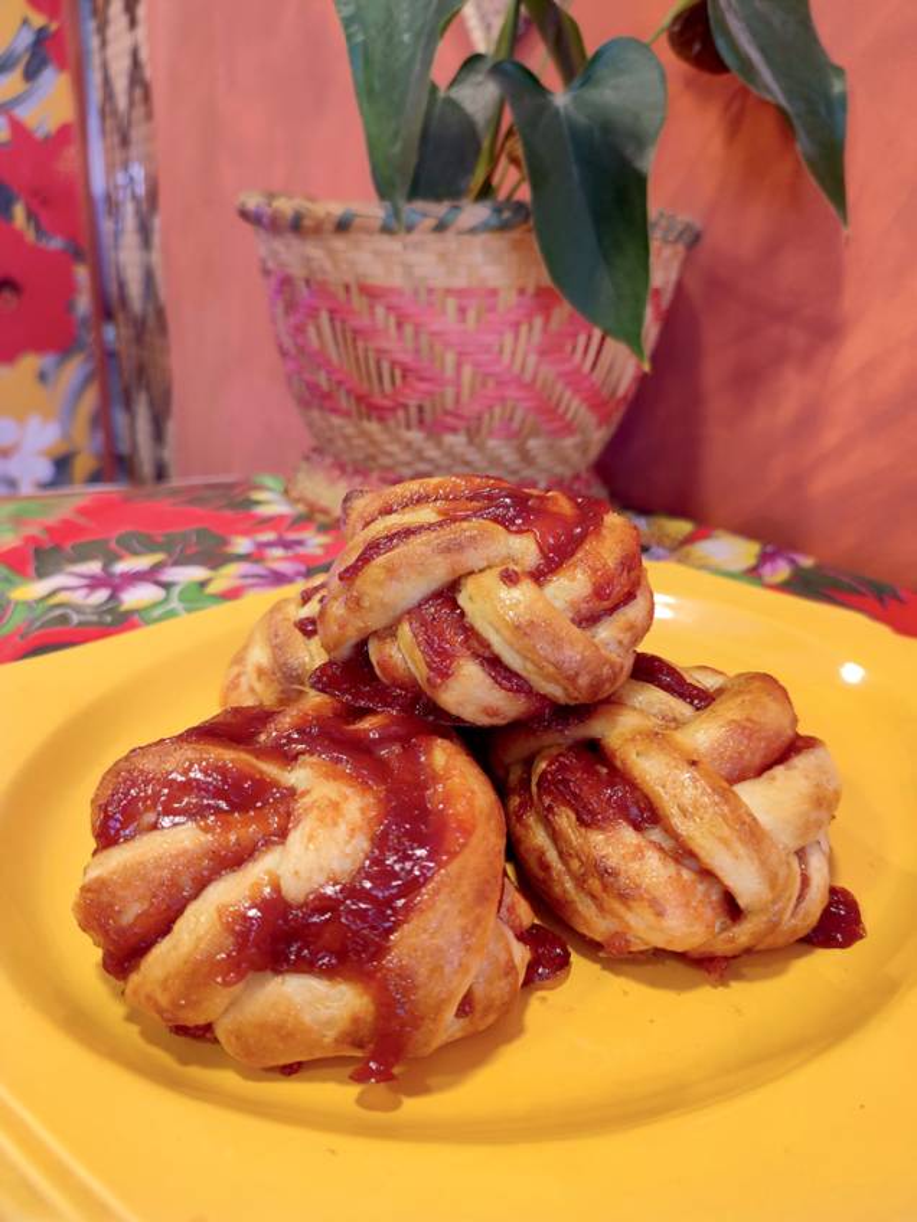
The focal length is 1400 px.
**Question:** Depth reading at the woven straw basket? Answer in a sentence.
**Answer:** The woven straw basket lies at roughly 53.9 cm from the camera.

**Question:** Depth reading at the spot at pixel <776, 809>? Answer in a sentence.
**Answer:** The spot at pixel <776, 809> lies at roughly 35.2 cm from the camera.

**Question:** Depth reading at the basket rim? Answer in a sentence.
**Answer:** The basket rim lies at roughly 51.0 cm from the camera.

